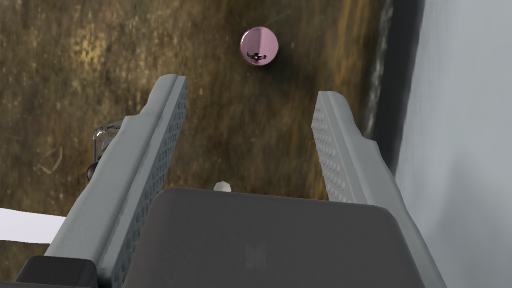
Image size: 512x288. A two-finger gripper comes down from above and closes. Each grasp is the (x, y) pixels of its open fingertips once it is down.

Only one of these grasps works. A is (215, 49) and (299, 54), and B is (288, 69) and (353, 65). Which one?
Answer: A

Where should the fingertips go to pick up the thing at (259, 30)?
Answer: [[231, 25], [282, 71]]

